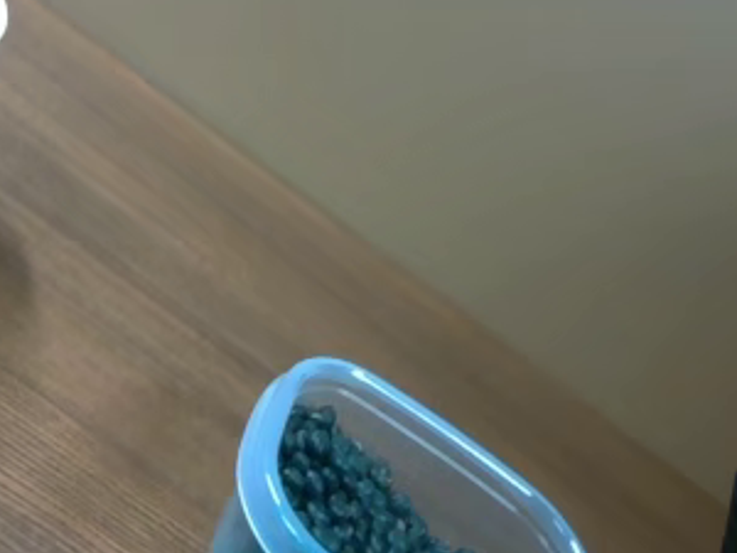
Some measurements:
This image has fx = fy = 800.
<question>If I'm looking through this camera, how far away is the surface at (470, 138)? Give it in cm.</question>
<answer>60.3</answer>
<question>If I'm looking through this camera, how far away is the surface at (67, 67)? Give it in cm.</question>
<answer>54.3</answer>
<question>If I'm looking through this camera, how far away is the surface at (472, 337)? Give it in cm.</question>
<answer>63.2</answer>
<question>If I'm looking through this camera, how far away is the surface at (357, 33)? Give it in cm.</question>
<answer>57.8</answer>
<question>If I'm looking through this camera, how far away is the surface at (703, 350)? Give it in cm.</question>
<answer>65.7</answer>
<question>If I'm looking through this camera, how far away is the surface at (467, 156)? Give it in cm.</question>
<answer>60.9</answer>
